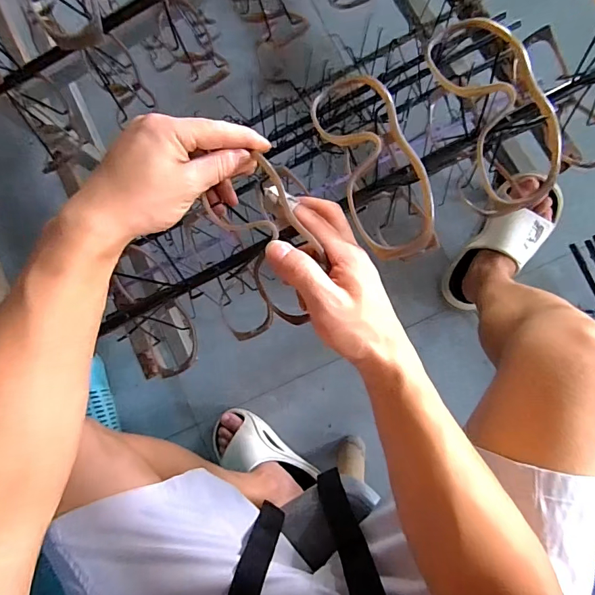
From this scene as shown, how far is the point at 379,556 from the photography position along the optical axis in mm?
411

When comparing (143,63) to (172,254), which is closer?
(172,254)

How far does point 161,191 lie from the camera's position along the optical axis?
0.273 metres

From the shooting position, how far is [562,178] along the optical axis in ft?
2.245

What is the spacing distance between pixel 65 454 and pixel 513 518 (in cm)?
31.0

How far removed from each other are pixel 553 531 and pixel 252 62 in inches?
32.80

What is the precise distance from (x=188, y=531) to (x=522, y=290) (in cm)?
45.8

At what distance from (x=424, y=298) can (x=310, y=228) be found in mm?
526

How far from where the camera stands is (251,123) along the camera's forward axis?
0.629 meters

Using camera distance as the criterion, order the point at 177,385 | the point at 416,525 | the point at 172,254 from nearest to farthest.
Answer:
the point at 416,525
the point at 172,254
the point at 177,385

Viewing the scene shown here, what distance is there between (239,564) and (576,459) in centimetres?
33.0

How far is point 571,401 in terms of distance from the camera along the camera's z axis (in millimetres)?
321

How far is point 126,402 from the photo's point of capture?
788mm

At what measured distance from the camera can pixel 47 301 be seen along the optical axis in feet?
0.829

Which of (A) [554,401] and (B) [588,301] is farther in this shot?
(B) [588,301]

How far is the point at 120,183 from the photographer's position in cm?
26.5

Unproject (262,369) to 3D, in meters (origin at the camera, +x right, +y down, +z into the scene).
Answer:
(-0.066, 0.133, 0.782)

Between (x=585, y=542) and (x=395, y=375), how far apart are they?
0.212 m

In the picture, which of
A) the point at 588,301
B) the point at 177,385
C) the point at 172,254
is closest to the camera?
the point at 172,254

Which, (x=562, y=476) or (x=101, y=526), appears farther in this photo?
(x=101, y=526)

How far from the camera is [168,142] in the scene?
271 mm

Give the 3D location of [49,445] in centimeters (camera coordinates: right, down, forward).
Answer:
(-15.4, 9.2, 26.3)

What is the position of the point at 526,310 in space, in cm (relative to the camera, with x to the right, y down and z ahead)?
(23.8, 1.3, 43.8)
